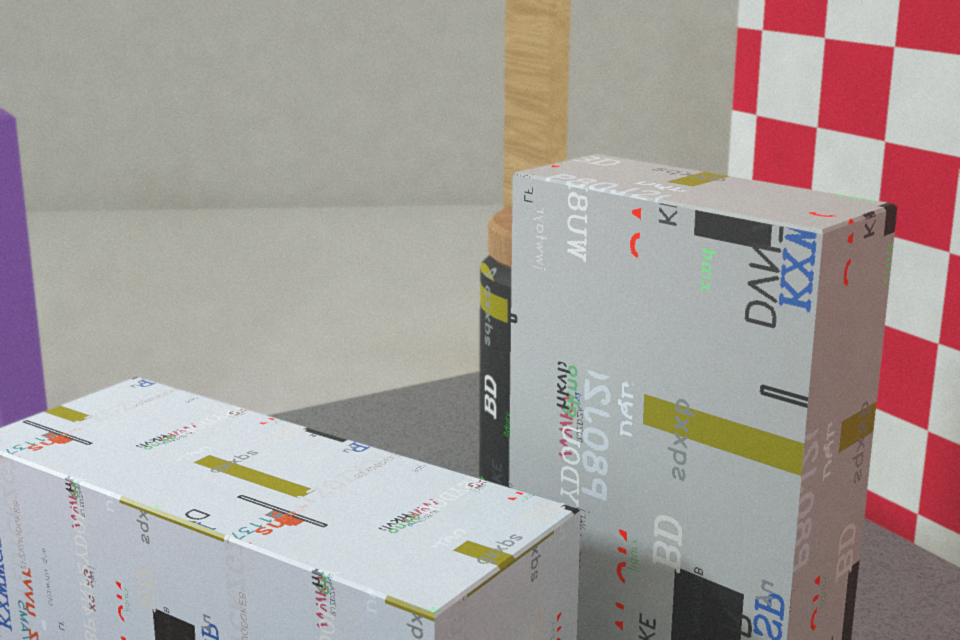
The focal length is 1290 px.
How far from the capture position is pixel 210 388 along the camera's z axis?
2.461 metres

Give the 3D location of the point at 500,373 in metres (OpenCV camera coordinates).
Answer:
(0.008, 0.021, 0.511)

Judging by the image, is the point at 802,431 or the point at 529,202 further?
the point at 529,202

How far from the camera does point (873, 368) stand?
12.86 inches

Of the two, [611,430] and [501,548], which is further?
[611,430]

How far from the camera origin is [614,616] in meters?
0.363

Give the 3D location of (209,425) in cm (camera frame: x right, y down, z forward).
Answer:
(-8.1, 3.1, 38.6)

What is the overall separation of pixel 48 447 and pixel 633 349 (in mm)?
169

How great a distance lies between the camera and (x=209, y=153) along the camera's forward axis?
12.480 feet

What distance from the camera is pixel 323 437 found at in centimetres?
37.8

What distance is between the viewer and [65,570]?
0.364 m

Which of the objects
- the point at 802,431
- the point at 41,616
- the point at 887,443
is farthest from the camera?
the point at 887,443

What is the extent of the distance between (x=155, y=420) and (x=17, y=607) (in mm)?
68

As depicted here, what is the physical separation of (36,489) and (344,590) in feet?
0.368

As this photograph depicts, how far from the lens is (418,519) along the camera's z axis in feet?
1.077

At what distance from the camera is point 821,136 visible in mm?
689

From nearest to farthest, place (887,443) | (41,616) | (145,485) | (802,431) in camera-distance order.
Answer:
(802,431) → (145,485) → (41,616) → (887,443)

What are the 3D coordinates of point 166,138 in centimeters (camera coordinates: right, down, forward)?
(-91.7, -53.1, 378.0)

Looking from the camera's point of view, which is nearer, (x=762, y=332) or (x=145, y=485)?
(x=762, y=332)

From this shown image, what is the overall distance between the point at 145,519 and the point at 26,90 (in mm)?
3649

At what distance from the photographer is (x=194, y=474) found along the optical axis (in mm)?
353

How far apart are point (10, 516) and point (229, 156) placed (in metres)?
3.533

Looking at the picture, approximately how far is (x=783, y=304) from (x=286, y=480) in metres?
0.140
